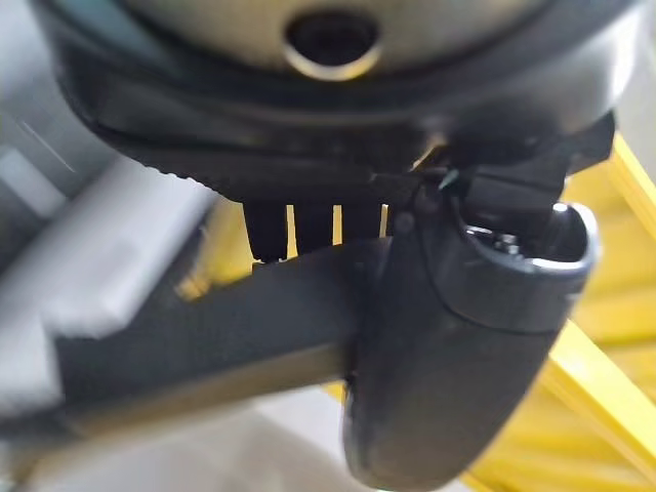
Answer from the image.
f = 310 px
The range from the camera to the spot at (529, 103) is 0.049 m.
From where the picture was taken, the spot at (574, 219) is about 0.067 m away.
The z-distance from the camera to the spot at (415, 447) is 0.086 m.
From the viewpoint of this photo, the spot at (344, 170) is 0.064 m away.
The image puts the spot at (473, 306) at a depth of 0.067 m.
